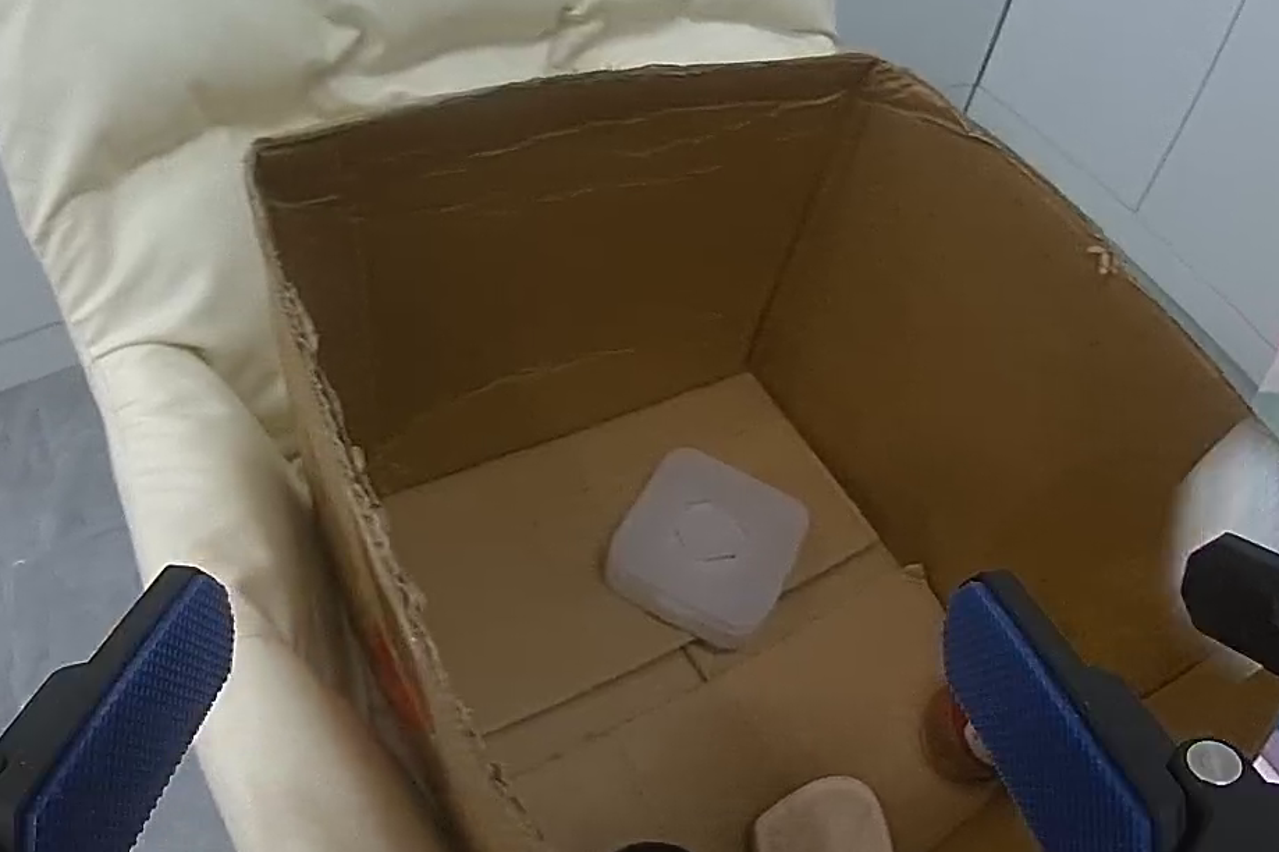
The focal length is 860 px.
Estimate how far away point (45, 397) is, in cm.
91.6
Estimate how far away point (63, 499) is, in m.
0.828
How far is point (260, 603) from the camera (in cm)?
26.4
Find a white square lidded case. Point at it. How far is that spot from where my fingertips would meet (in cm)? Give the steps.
Where the fingertips would meet: at (581, 555), depth: about 13.1 cm
White square lidded case: at (709, 543), depth: about 38.9 cm
Ahead = object depth - fingertip depth = 38.9 - 13.1 = 25.8 cm
Right of the fingertips: about 5.9 cm
Down from the fingertips: about 6.4 cm
Straight-line distance = sqrt(ahead^2 + right^2 + down^2) = sqrt(25.8^2 + 5.9^2 + 6.4^2) = 27.2 cm
